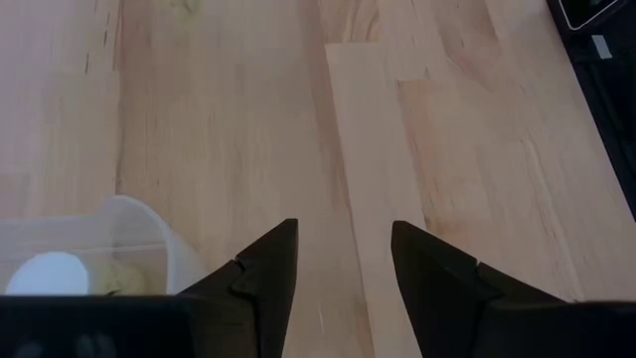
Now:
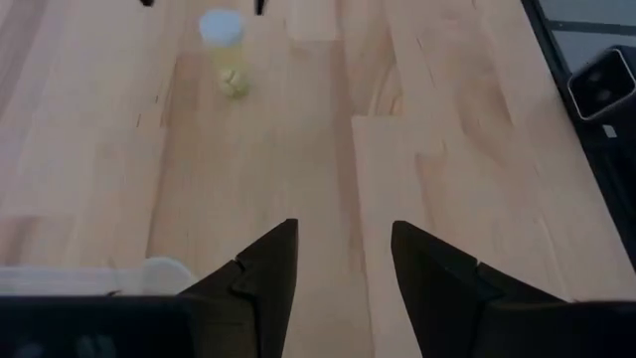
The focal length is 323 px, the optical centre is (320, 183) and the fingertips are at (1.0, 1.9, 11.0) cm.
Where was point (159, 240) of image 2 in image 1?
[126, 187]
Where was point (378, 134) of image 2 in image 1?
[355, 62]
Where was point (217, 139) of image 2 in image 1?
[178, 78]
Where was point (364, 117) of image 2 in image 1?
[338, 44]
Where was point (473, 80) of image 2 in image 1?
out of view
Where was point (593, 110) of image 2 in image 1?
[584, 19]
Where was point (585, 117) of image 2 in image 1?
[575, 28]
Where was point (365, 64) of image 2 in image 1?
out of view
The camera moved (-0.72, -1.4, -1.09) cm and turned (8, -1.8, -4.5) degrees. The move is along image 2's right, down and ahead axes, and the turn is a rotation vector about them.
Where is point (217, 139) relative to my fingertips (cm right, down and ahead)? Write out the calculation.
In image 1: (178, 78)
Lens distortion: small
Corrected for the turn = (178, 78) rotated by (-8, 1.8, 4.5) degrees = (201, 117)
Parallax in y = 117 - 139 = -22 px
Pixels from centre = 117 - 183 = -66 px
Depth = (focal length * move down - pixels from centre * move ahead) / parallax = (323 * (-1.4) - (-66) * (-1.09)) / (-22) = (-452.2 - 71.94) / (-22) = -524.14 / (-22) = 23.8 cm
Right of the camera = (x - centre x) * depth / focal length = (217 - 320) * 23.8 / 323 = -7.6 cm
Down from the camera = (y - centre y) * depth / focal length = (139 - 183) * 23.8 / 323 = -3.2 cm
From the fingertips = (right, down, depth) - fingertips = (-7.6, -3.2, 23.8) - (1.0, 1.9, 11.0) = (-8.6, -5.1, 12.8) cm
Between the fingers? no
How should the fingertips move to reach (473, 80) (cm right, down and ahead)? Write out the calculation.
In image 1: out of view, so can't triangulate
Depth by eye ~ 28.4 cm
Right of the camera ~ 13.6 cm
Down from the camera ~ -9.2 cm
From the fingertips = (right, down, depth) - fingertips = (13.6, -9.2, 28.4) - (1.0, 1.9, 11.0) = (12.6, -11.1, 17.4) cm
Between the fingers? no
